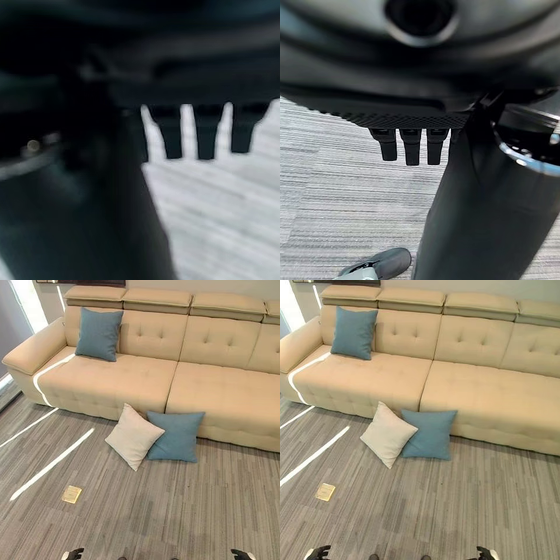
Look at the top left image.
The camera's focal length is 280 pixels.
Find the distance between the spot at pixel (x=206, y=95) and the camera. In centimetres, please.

Around 6.8 centimeters.

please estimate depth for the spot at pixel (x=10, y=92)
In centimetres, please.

Around 6.9 centimeters.

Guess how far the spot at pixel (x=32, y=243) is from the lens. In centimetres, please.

Around 7.1 centimeters.

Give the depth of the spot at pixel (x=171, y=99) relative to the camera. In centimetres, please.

Around 6.9 centimeters.

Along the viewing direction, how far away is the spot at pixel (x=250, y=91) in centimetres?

Around 6.7 centimeters.

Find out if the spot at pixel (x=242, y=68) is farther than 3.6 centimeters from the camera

Yep.

